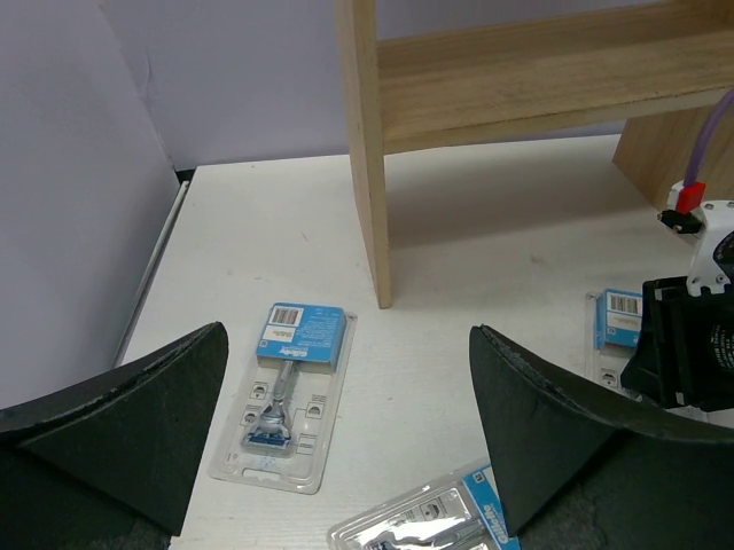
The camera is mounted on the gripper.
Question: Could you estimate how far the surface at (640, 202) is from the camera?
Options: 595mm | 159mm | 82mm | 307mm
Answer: 595mm

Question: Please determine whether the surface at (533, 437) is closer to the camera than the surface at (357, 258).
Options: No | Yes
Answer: Yes

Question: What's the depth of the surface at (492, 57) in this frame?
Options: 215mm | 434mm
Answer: 434mm

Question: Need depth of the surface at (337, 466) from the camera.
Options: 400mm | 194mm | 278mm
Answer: 400mm

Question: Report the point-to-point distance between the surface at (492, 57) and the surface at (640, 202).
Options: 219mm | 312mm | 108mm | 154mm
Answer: 312mm

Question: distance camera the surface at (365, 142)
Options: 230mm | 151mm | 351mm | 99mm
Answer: 351mm

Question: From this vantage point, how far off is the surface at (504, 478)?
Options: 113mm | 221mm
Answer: 113mm

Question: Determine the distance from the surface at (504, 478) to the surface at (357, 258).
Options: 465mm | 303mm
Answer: 465mm

